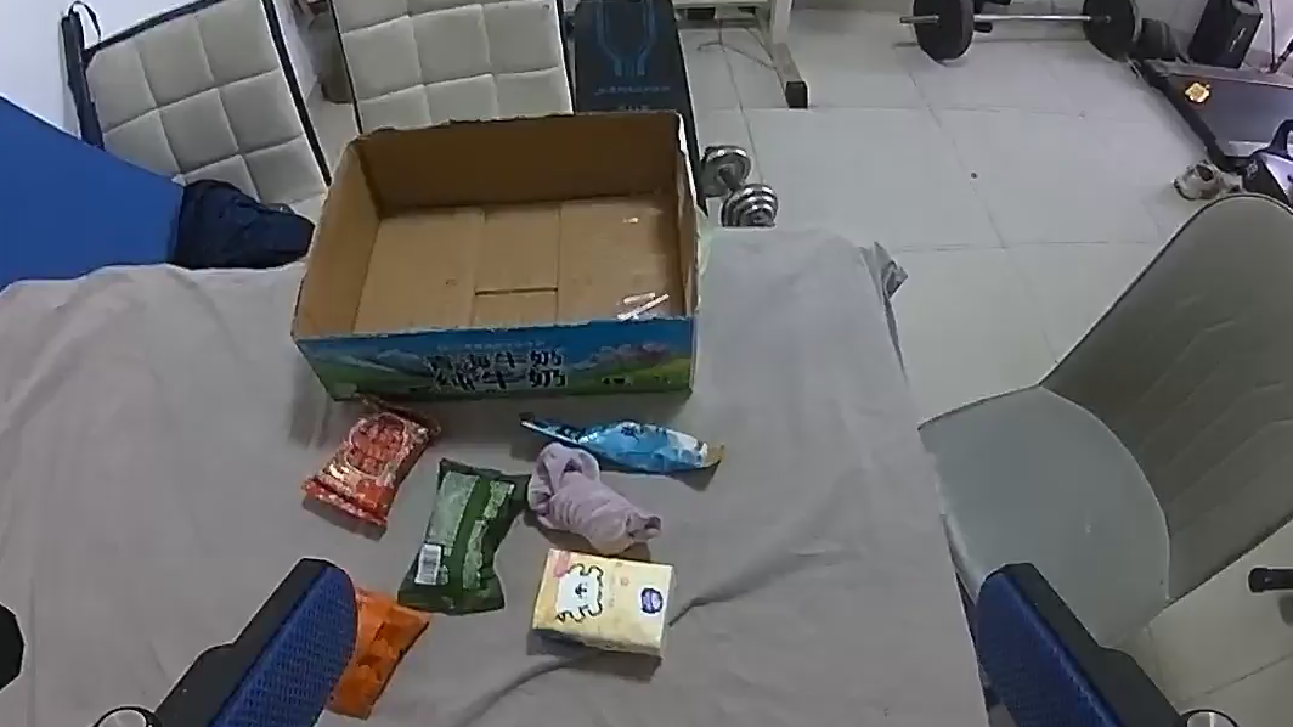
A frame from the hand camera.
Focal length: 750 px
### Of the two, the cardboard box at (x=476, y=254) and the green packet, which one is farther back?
The cardboard box

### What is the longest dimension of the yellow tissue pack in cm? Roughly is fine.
About 9 centimeters

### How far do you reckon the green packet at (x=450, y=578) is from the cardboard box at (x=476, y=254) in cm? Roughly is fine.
About 35 centimeters

